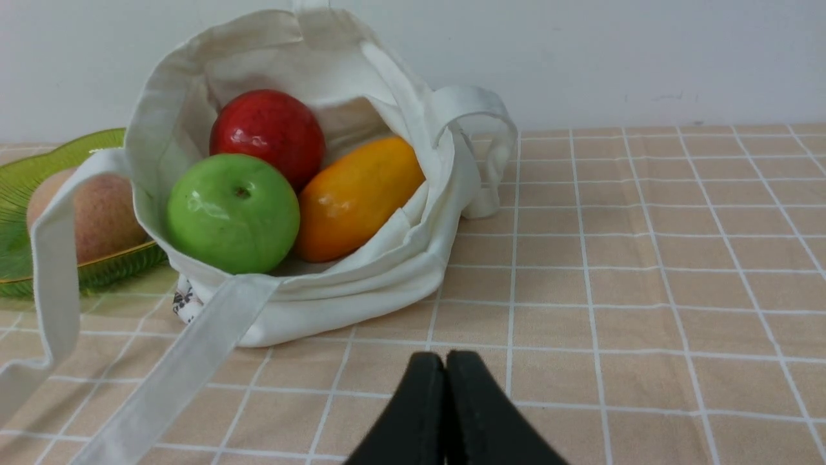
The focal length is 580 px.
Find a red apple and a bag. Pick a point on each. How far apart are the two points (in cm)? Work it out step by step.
Red apple: at (265, 128), depth ≈ 40.7 cm
Bag: at (305, 52), depth ≈ 43.2 cm
Difference in the image plane ≈ 6.5 cm
Depth difference = 43.2 − 40.7 = 2.5 cm
Distance = √(difference in the image plane² + depth difference²) = √(6.5² + 2.5²) = 7.0 cm
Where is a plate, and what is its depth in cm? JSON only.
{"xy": [27, 172], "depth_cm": 56.5}
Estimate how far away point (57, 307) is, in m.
0.342
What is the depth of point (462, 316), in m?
0.380
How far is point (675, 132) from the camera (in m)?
0.564
